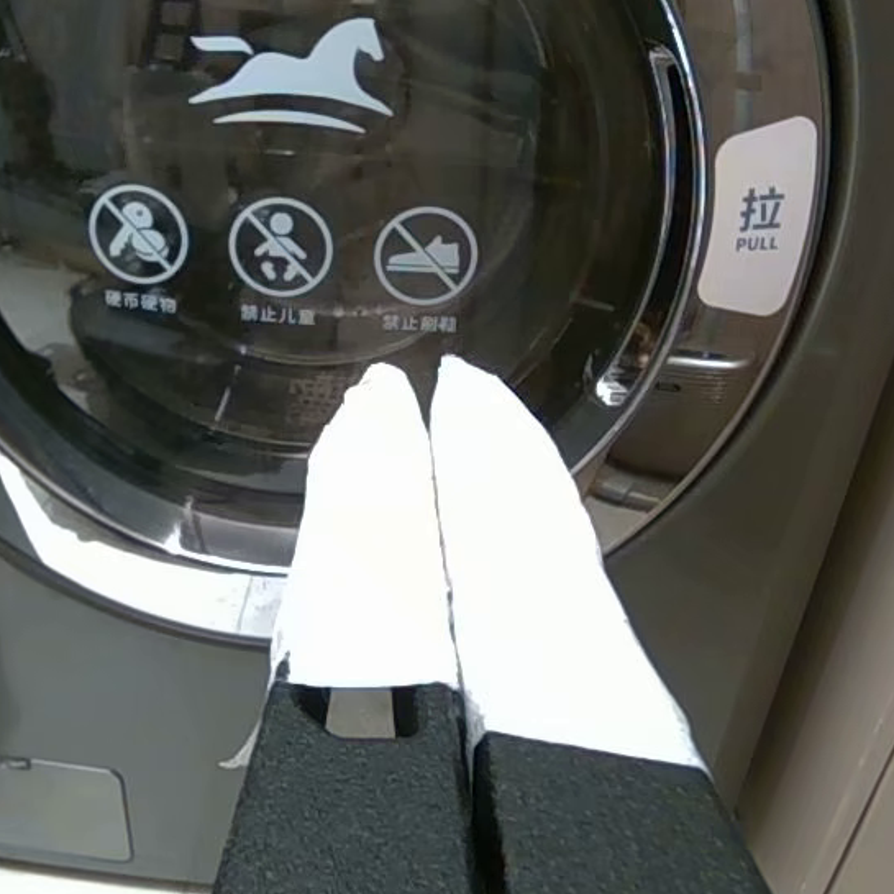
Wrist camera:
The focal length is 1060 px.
Let's figure out how wide the white pull label at (766, 158) is.
The breadth of the white pull label at (766, 158) is about 0.049 m.
What's your best estimate of how long the white pull label at (766, 158) is?
Lengthwise, the white pull label at (766, 158) comes in at around 0.094 m.
